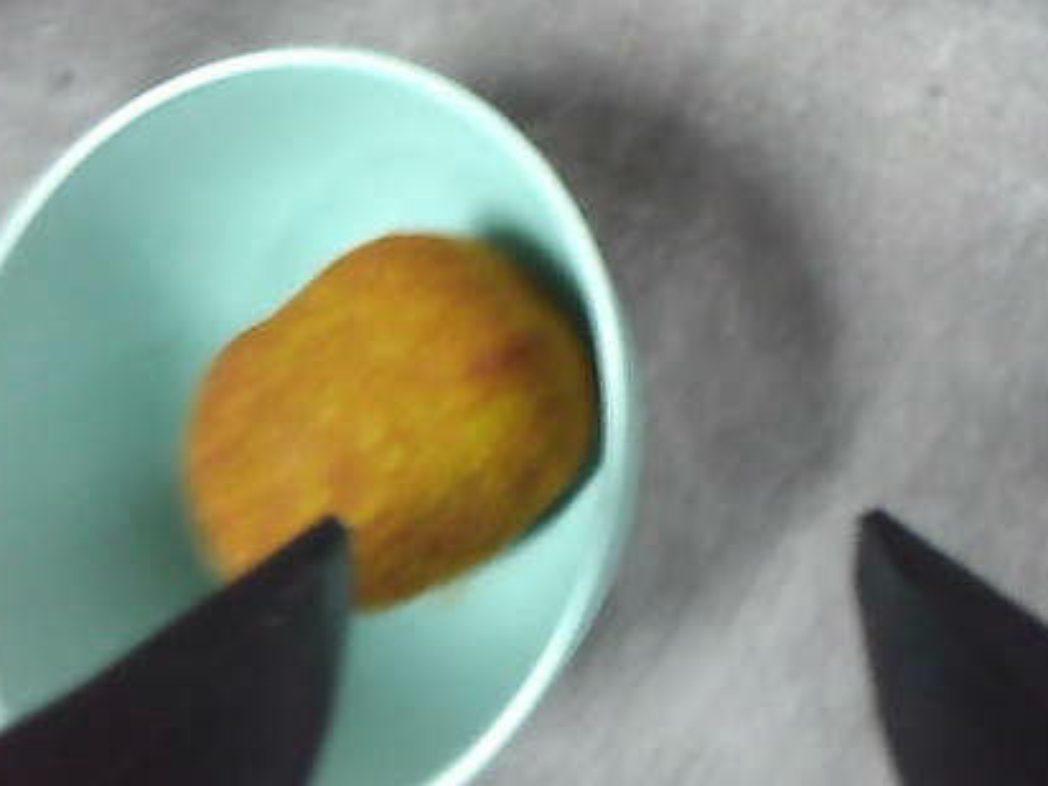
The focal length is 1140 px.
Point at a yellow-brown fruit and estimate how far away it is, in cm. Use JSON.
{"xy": [395, 413], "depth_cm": 17.6}
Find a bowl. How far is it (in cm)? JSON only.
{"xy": [47, 309], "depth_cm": 19.5}
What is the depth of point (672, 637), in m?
0.20
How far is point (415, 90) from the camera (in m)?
0.18
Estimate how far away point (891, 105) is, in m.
0.21
